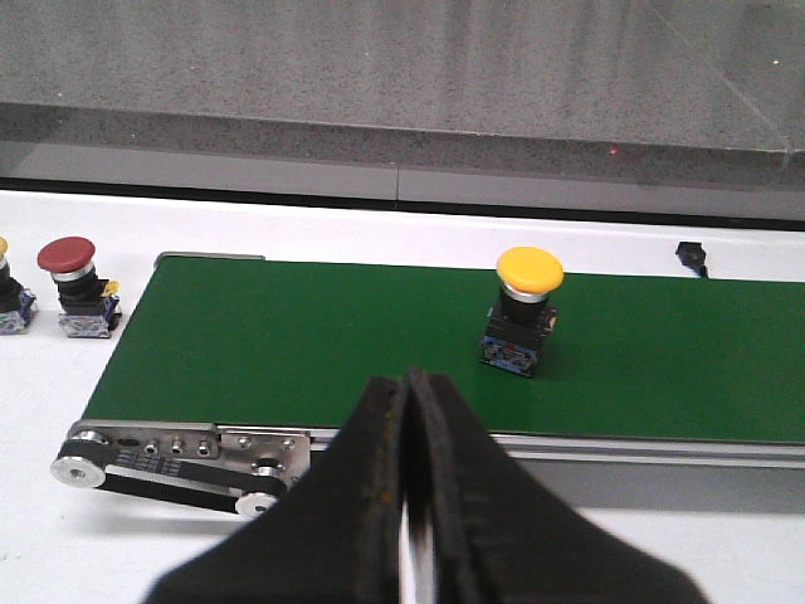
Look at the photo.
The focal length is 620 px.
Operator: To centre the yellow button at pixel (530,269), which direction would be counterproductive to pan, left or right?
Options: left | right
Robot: left
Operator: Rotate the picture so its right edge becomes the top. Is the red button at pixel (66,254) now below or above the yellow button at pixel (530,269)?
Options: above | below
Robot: below
